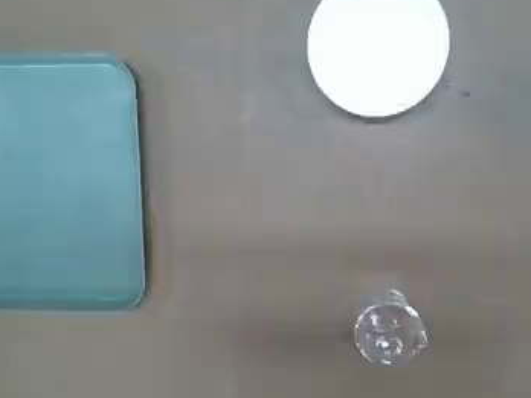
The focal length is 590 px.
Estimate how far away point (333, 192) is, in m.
0.567
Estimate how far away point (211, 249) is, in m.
0.586
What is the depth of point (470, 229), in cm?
56.4
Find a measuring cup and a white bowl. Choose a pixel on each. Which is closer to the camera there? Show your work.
Measuring cup: pixel (388, 334), depth ≈ 59.1 cm
White bowl: pixel (380, 44), depth ≈ 50.7 cm
Compare the depths: 50.7 < 59.1
Closer: white bowl
